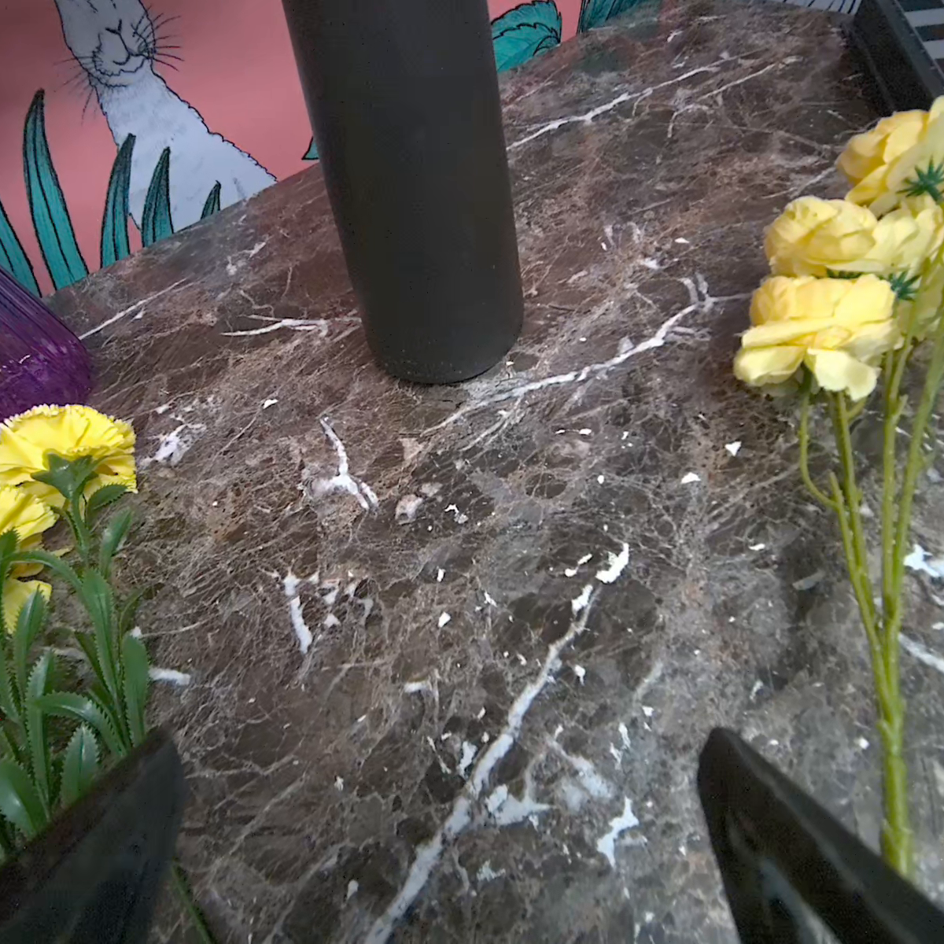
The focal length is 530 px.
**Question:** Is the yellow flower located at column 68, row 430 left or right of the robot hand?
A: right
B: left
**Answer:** B: left

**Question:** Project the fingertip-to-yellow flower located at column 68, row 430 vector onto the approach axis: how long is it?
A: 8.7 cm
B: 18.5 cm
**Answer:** B: 18.5 cm

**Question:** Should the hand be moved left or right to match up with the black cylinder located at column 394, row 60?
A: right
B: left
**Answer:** B: left

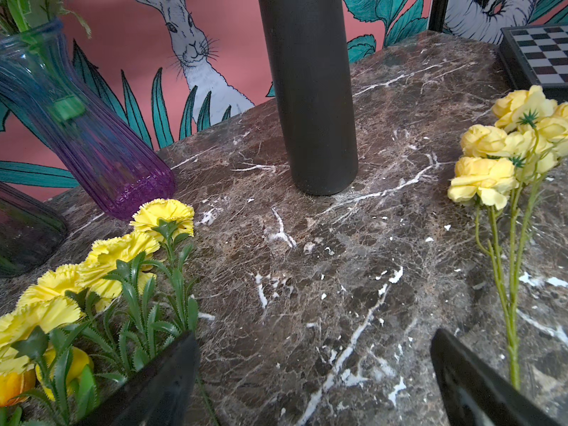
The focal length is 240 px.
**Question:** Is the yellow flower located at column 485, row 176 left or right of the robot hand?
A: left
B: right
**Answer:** B: right

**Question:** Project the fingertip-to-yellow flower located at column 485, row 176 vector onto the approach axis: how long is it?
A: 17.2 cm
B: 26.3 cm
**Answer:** A: 17.2 cm

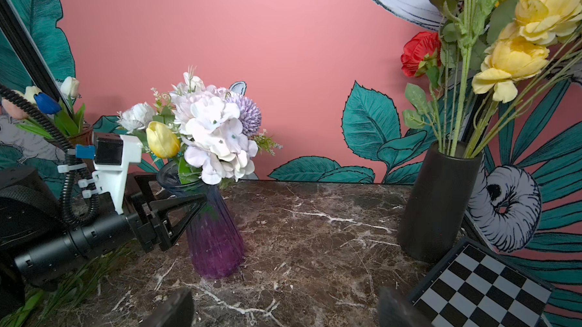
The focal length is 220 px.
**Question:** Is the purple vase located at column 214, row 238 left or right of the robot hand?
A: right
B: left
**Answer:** B: left

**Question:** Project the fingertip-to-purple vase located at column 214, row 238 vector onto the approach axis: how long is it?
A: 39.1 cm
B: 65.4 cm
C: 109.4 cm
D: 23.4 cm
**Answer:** D: 23.4 cm

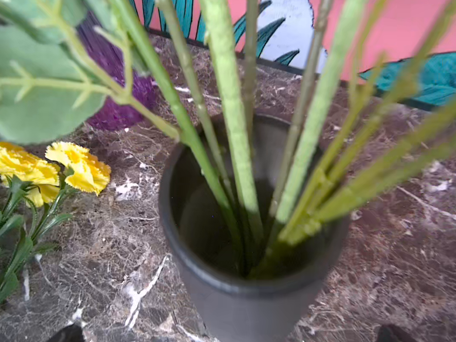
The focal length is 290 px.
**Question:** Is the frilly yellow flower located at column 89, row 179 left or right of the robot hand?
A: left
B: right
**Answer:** A: left

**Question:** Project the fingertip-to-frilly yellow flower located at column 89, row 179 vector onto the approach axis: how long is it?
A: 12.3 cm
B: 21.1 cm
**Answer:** B: 21.1 cm

